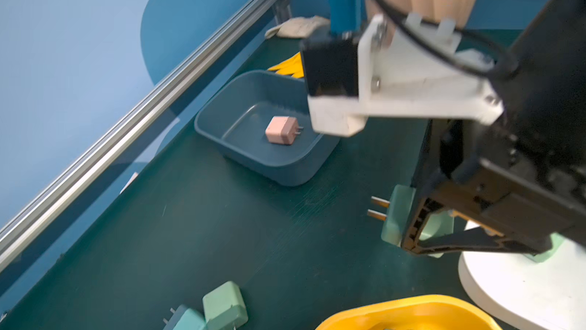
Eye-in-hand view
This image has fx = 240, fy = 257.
Give me the depth of the blue bin located at (x=262, y=95).
Options: 47cm | 102cm | 22cm | 10cm
47cm
To pick up the pink plug located at (x=282, y=130), how wide is it across?
Options: 2cm | 4cm | 6cm
6cm
